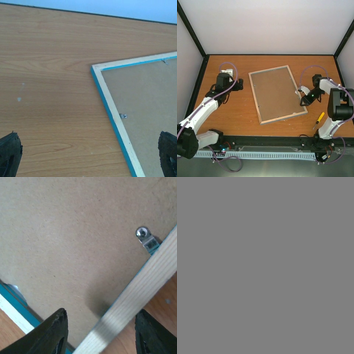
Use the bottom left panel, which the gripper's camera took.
The backing board @ <67, 239> is less than 3.7 inches from camera, true? Answer yes or no.
=> no
What distance is pixel <0, 276> from the camera at? Answer in a sentence.
=> The estimated depth of pixel <0, 276> from the camera is 6.5 inches.
In this picture, how far from the camera is pixel <35, 307>? Answer in a sentence.
=> The distance from the camera to pixel <35, 307> comes out to 5.9 inches.
